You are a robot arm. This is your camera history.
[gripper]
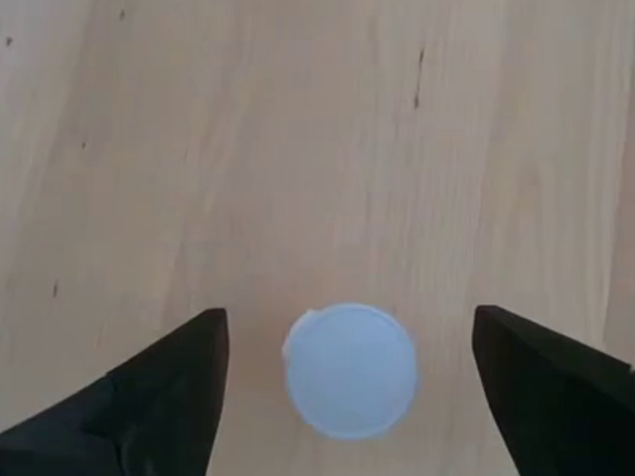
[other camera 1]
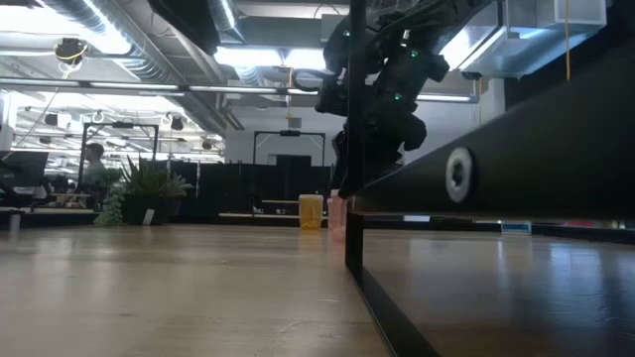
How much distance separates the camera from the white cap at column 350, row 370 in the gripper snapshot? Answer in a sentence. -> I'd estimate 10.1 centimetres.
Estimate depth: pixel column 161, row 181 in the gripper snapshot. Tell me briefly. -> 16.7 centimetres from the camera.
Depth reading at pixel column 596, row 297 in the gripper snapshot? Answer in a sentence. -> That's 16.7 centimetres.
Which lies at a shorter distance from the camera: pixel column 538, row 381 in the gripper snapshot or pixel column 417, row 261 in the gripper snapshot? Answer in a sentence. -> The closer one is pixel column 538, row 381 in the gripper snapshot.
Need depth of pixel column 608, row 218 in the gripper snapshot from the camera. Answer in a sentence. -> The camera is 17.2 centimetres from pixel column 608, row 218 in the gripper snapshot.
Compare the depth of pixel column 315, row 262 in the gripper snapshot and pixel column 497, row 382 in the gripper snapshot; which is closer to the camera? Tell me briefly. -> Going with pixel column 497, row 382 in the gripper snapshot.
